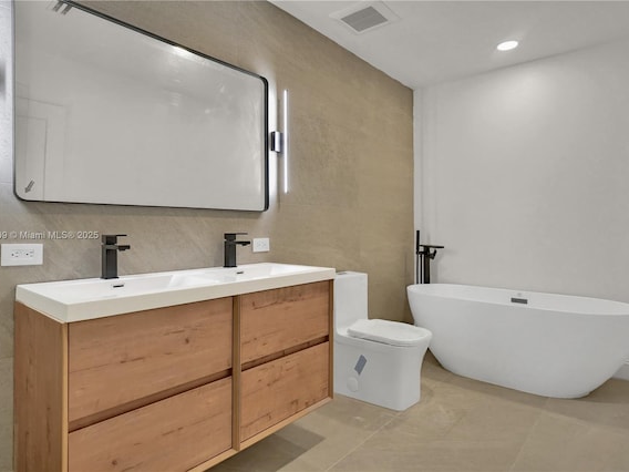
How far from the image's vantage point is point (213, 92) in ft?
7.53

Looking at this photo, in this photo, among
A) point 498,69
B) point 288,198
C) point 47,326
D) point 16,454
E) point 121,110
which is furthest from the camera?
point 498,69

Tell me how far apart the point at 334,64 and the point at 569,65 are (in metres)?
1.88

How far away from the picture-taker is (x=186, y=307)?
1.53m

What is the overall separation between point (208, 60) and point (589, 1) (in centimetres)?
238

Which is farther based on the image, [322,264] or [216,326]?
[322,264]

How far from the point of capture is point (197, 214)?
224cm

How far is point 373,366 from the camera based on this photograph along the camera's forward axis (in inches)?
104

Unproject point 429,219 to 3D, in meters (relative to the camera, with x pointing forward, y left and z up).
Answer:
(4.11, -1.13, 0.16)

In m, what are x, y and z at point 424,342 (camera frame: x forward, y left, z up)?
(2.57, -0.68, -0.66)

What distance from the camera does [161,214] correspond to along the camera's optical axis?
208 cm

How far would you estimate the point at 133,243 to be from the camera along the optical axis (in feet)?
6.47

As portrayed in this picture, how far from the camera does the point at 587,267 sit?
3236 mm

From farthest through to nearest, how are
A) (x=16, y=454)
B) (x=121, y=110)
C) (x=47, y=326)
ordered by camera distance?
(x=121, y=110) > (x=16, y=454) > (x=47, y=326)

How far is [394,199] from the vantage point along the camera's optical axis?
390 cm

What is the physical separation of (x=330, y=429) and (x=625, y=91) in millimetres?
3183

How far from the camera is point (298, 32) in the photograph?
2841 mm

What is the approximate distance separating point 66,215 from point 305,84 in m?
1.79

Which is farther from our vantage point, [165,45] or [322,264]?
[322,264]

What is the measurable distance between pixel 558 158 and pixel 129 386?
3.46 metres

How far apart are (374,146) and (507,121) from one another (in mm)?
1175

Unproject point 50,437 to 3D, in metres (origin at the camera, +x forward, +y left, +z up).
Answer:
(1.31, 0.84, -0.64)

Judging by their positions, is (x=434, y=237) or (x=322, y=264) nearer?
(x=322, y=264)
